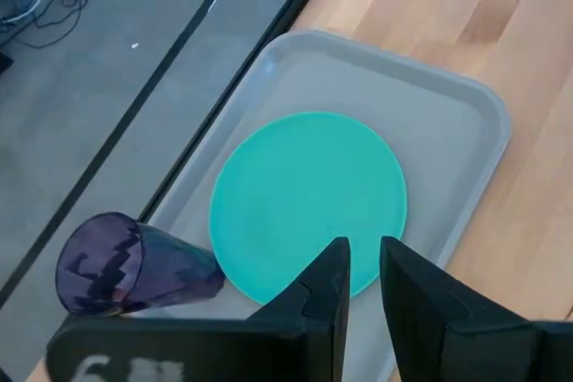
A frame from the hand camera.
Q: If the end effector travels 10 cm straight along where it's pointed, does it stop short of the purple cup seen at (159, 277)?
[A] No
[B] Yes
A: [B] Yes
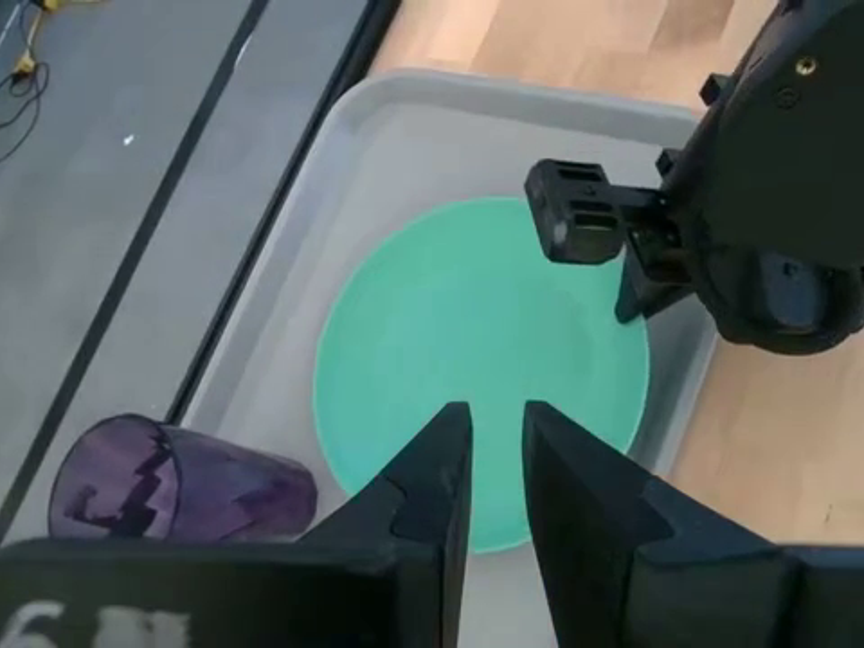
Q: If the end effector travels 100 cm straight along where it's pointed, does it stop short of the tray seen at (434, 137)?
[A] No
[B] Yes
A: [A] No
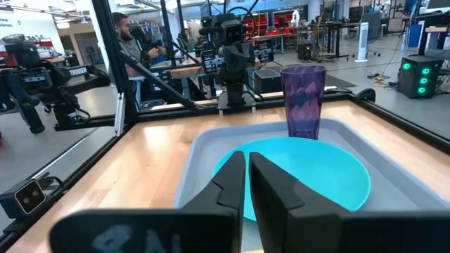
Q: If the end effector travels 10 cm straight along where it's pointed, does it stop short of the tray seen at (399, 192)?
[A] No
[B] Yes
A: [B] Yes
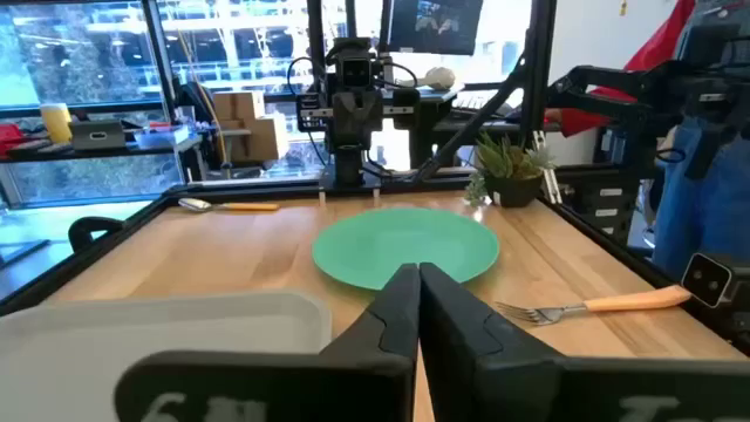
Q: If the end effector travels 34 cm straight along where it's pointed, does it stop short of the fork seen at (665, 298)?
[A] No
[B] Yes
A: [A] No
